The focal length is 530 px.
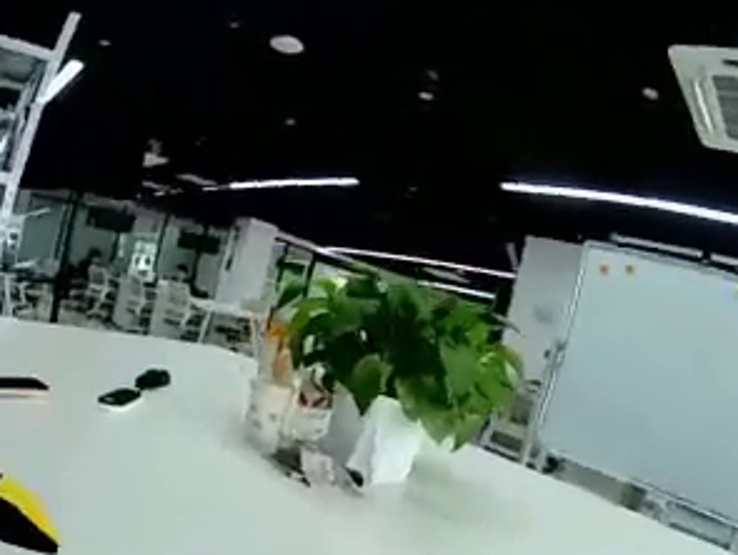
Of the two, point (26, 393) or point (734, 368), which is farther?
point (734, 368)

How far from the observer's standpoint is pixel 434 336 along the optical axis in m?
0.678

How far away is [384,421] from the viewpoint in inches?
28.27

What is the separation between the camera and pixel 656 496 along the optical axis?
43.99 inches

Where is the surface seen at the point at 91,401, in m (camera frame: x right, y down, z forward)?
(-0.441, 0.184, 0.739)

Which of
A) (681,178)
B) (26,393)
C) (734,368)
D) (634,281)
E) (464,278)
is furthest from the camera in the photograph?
(464,278)

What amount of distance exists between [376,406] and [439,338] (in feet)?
0.439

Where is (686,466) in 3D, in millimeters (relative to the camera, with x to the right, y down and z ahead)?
(815, 413, 1089)

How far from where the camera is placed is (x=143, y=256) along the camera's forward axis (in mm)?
5674

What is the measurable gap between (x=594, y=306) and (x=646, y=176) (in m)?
2.722

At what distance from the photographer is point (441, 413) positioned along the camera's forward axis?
687mm

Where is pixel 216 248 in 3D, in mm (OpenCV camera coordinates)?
(-1707, -362, 5833)

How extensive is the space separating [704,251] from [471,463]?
4379mm

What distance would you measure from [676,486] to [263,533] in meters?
1.122

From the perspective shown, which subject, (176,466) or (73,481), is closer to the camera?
(73,481)

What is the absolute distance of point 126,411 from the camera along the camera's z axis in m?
0.738

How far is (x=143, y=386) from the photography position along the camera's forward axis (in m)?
0.923

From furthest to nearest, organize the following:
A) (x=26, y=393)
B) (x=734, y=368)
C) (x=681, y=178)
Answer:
(x=681, y=178), (x=734, y=368), (x=26, y=393)

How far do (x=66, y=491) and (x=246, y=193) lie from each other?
5636 millimetres

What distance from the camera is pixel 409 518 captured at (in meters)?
0.608

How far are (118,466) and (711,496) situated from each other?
4.218ft

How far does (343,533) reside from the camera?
1.659 ft

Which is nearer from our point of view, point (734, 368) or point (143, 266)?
point (734, 368)
